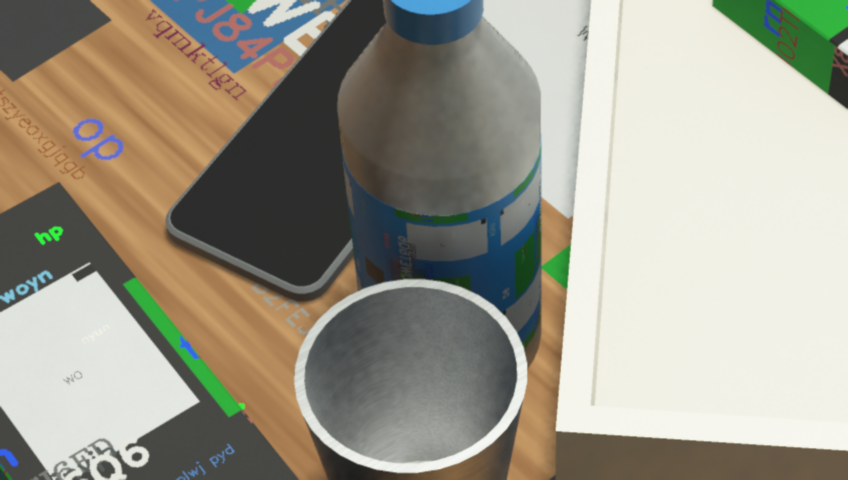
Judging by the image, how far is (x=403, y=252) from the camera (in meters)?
0.694

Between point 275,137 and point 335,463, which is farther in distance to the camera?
point 275,137

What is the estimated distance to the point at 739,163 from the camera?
817 mm

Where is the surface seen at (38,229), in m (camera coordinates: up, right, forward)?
(0.004, -0.130, 0.727)

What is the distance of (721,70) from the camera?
0.846m

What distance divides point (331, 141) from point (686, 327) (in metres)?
0.156

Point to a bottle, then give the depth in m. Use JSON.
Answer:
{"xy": [446, 159], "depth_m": 0.658}

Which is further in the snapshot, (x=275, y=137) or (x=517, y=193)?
(x=275, y=137)

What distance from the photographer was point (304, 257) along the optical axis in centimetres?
79.2

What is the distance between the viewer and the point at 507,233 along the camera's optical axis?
2.275 ft

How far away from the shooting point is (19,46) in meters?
0.874

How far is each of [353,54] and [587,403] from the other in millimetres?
236

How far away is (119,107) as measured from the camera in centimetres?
85.2

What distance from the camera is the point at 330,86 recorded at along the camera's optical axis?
84.3 centimetres

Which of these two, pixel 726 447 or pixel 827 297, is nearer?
pixel 726 447

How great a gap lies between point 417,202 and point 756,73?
0.737 feet

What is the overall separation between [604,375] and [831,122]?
0.147 meters

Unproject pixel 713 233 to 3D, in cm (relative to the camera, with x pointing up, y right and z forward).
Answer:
(0.2, 10.7, 79.7)
